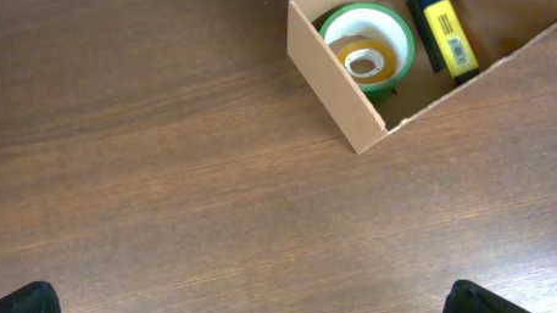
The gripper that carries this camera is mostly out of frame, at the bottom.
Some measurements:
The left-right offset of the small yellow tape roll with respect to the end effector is 11.6 centimeters to the right.
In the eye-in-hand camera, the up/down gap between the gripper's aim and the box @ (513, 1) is 4.4 centimeters up.
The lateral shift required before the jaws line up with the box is 24.3 centimeters to the right.
